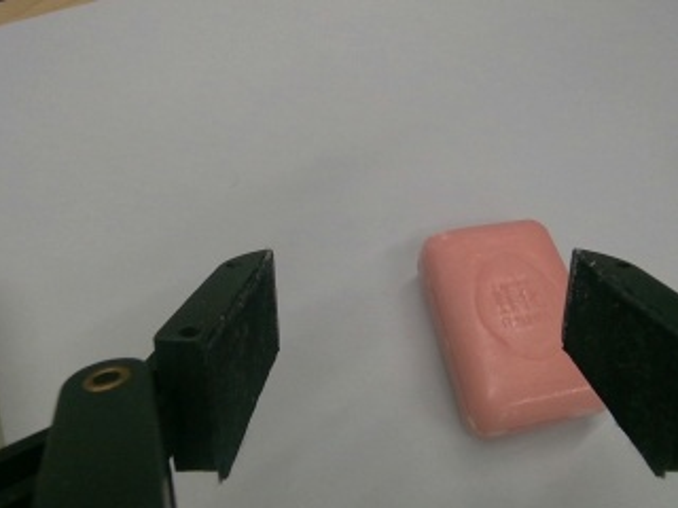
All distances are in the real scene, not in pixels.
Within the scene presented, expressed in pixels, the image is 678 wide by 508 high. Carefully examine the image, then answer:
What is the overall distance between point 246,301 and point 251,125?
0.619 ft

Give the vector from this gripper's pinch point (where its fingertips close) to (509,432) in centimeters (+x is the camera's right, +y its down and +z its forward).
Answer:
(3.9, 5.2, 3.7)

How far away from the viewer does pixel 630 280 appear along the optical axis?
0.08 meters

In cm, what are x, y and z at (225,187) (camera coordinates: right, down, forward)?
(-5.5, -3.3, 23.0)

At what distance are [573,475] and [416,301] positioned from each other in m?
0.09

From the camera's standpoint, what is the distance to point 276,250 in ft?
0.69

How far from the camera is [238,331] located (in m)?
0.08

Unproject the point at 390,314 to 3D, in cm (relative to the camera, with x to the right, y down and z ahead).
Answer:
(2.2, 2.5, 19.2)

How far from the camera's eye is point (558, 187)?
0.23 metres

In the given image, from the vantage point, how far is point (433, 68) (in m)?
0.28

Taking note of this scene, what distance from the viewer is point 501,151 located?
0.24 meters

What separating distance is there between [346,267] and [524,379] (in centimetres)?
8.8

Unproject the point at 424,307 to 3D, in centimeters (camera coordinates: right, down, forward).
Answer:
(3.7, 2.3, 19.3)

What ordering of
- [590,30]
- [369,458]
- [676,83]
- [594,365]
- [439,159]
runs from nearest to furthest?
1. [594,365]
2. [369,458]
3. [439,159]
4. [676,83]
5. [590,30]

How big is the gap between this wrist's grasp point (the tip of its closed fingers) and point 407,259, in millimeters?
95

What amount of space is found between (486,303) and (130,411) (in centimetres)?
12.9

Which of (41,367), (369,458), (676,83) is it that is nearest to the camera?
(369,458)

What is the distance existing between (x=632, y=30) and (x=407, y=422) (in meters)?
0.31

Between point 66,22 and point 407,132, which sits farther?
point 66,22

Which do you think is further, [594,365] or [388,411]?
[388,411]

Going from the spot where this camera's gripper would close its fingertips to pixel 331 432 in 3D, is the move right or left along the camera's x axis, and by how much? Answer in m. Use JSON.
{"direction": "left", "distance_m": 0.021}

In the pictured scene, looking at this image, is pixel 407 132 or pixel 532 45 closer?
pixel 407 132

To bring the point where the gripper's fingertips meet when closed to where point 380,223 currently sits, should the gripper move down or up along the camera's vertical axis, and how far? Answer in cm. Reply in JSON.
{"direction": "up", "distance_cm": 2.2}

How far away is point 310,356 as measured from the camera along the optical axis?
0.18 metres

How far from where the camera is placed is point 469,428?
0.17 metres

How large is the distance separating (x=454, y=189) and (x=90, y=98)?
0.21 meters

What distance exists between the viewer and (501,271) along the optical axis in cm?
17.0
